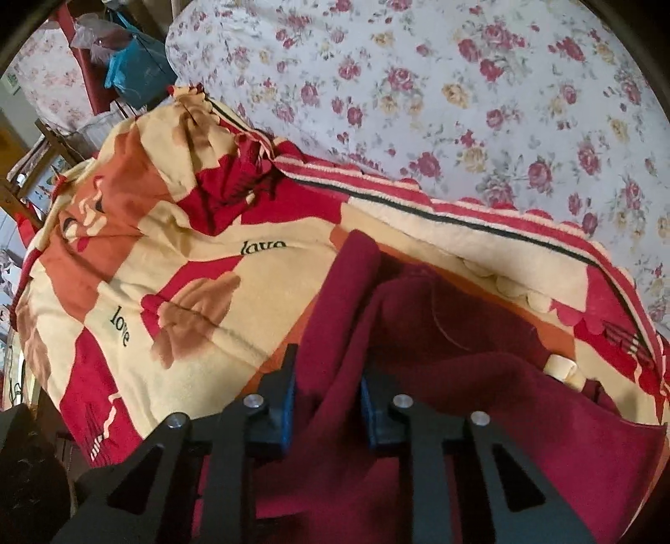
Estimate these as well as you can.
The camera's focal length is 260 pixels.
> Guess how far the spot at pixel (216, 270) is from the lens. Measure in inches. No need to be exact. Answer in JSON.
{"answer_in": 10}
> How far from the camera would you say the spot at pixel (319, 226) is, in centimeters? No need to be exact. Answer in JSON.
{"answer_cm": 24}
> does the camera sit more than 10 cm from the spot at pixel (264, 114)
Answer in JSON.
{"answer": true}
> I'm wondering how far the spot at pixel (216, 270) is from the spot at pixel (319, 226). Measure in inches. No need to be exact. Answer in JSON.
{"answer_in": 5}
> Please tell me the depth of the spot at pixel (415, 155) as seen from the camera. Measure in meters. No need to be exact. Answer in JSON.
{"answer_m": 0.22}
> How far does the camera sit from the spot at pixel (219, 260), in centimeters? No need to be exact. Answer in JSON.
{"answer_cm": 26}
